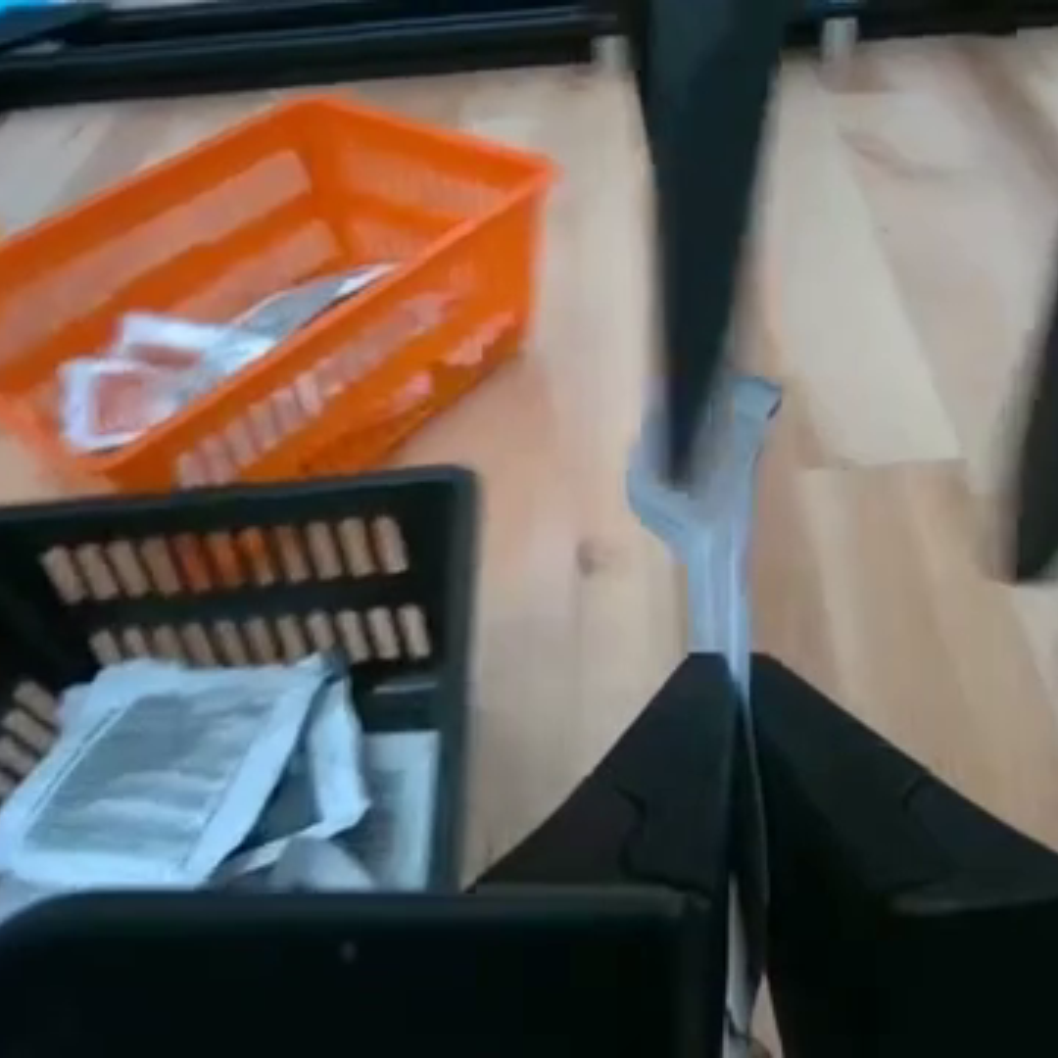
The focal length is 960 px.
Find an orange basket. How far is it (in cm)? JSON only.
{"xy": [330, 189], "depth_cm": 33.3}
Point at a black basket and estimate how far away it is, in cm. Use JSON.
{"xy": [251, 574], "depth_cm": 20.4}
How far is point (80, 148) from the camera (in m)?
0.45
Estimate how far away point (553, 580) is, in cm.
24.5
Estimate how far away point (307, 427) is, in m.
0.24
